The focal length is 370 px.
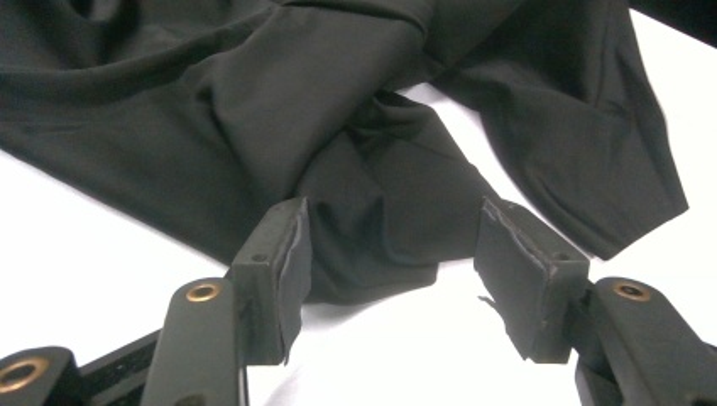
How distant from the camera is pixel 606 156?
0.667 ft

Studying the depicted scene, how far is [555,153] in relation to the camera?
0.193 m

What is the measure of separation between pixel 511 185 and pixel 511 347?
81mm

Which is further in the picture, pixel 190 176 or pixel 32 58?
pixel 32 58

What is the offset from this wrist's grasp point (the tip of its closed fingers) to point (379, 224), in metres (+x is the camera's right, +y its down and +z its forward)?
(-0.002, 0.000, 0.018)

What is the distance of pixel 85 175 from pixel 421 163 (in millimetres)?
131

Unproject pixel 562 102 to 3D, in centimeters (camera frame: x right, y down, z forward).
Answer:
(11.7, -5.8, 20.9)

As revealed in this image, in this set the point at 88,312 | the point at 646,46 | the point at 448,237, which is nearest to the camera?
the point at 88,312

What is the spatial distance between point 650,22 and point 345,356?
45.3 centimetres

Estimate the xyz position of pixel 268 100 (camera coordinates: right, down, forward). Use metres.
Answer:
(-0.037, -0.042, 0.149)

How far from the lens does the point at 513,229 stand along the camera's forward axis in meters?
0.080

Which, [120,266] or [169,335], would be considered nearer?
[169,335]

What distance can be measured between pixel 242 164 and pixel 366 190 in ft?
0.154

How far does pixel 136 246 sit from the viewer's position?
0.424 feet

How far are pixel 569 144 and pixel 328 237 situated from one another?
153mm

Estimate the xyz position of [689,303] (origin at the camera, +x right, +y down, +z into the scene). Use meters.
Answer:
(0.151, 0.046, 0.166)

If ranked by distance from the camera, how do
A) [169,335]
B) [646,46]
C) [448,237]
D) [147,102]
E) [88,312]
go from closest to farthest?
1. [169,335]
2. [88,312]
3. [448,237]
4. [147,102]
5. [646,46]

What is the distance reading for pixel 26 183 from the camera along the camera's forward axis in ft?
0.440

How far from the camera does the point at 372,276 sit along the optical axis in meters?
0.123

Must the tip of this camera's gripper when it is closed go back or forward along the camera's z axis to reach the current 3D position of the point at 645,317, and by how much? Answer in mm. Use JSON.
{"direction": "back", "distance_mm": 56}

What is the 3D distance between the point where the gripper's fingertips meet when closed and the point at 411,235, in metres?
0.025

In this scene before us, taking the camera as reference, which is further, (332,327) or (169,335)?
(332,327)

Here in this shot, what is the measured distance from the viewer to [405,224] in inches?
5.47

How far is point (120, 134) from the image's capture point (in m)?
0.143

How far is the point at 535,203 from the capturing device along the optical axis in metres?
0.184

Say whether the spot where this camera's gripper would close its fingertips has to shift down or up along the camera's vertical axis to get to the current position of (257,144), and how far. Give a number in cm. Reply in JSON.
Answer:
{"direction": "up", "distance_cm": 2.9}

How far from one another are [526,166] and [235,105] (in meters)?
0.141
